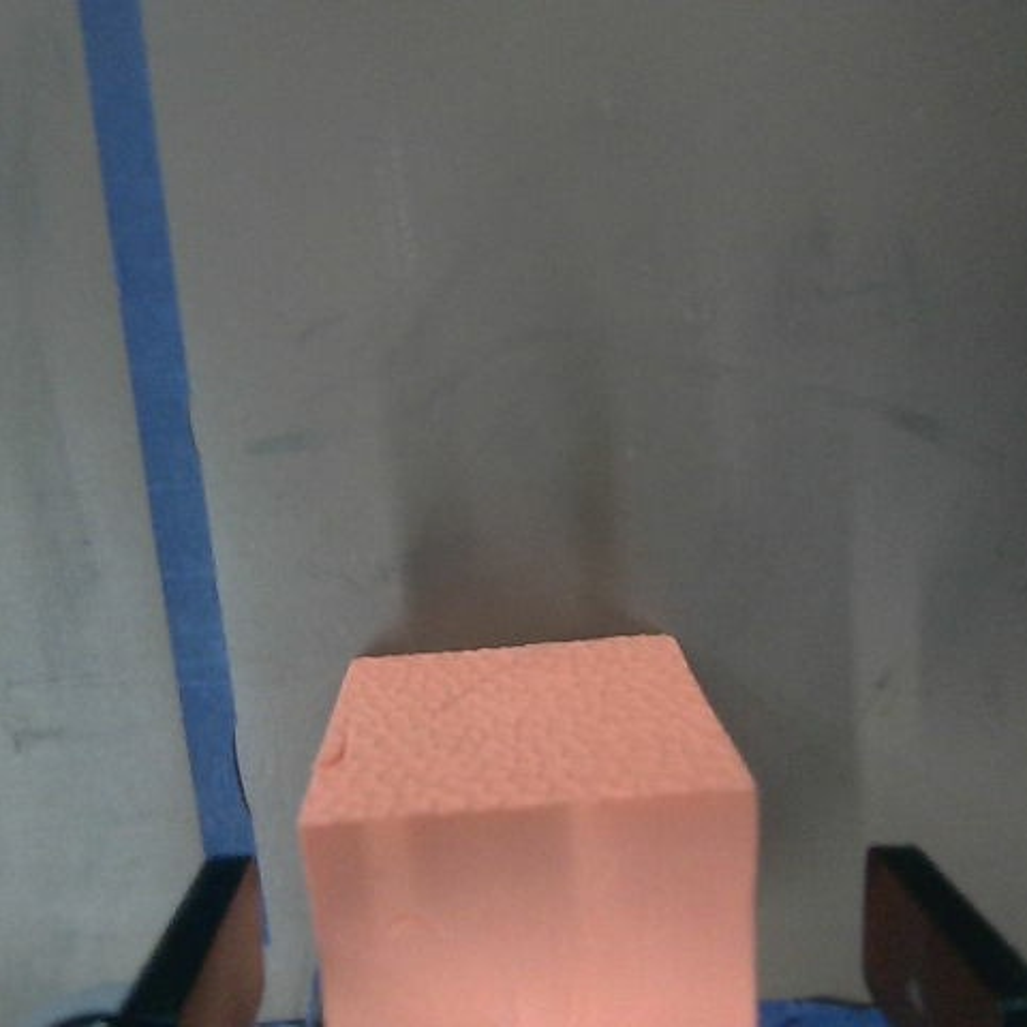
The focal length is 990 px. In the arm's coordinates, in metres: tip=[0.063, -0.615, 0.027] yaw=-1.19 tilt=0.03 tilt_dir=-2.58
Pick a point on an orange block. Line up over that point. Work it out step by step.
Orange block: pixel (531, 814)
Where the gripper would land: (555, 874)
Error right in the picture ≈ -0.005 m
Error up in the picture ≈ 0.026 m
Picture right, in the arm's axes = (cos(yaw), sin(yaw)) = (cos(-1.19), sin(-1.19)) = (0.372, -0.928)
Picture up, in the arm's axes = (-sin(yaw), cos(yaw)) = (0.928, 0.372)
Move = error right × picture right + error up × picture up = -0.005 × (0.372, -0.928) + 0.026 × (0.928, 0.372) = (0.022, 0.014) m
Target = tip + move = (0.063, -0.615) + (0.022, 0.014) = (0.085, -0.601) m
Distance to move = √(0.022² + 0.014²) = 0.026 m
Lined up already (within 0.02 m)? 0.026 ≥ 0.02, so no
